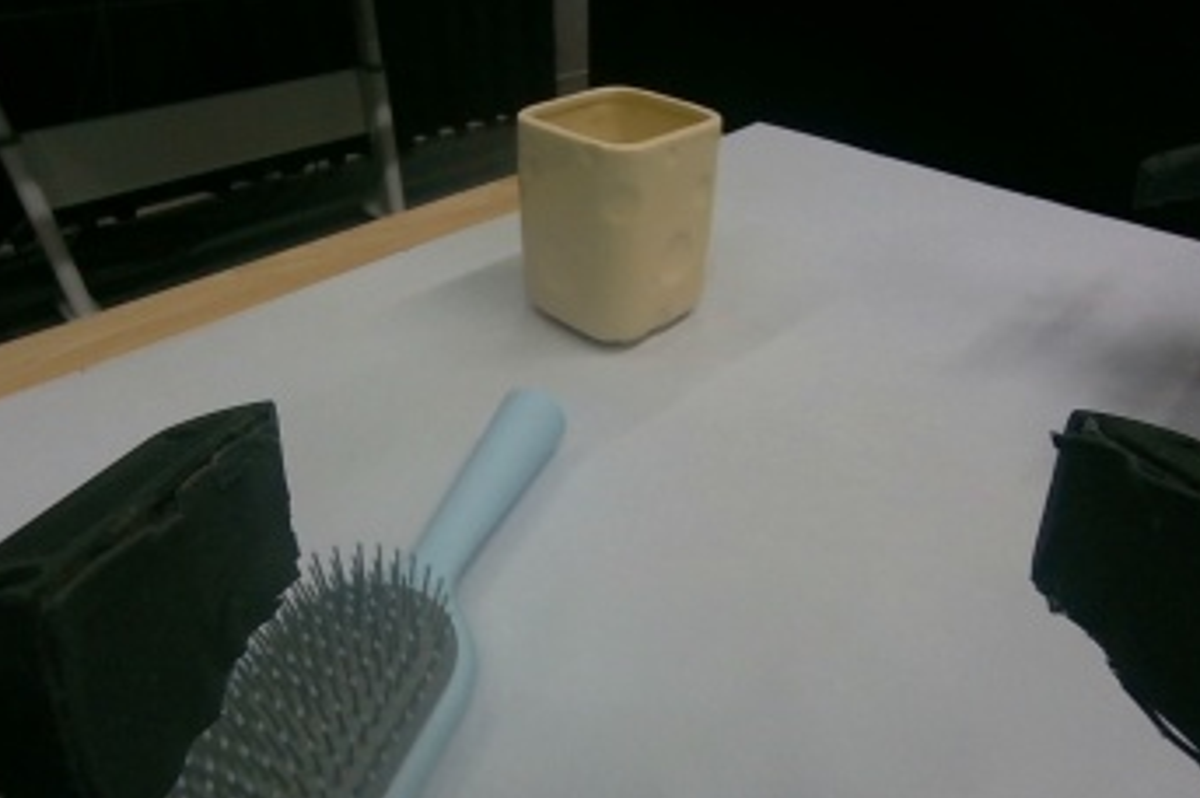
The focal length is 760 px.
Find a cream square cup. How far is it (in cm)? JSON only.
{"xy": [620, 211], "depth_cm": 35.9}
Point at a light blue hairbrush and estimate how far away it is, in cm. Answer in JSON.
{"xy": [376, 645], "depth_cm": 22.7}
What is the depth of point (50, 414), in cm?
36.6
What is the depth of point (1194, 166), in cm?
34.6
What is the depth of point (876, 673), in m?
0.256
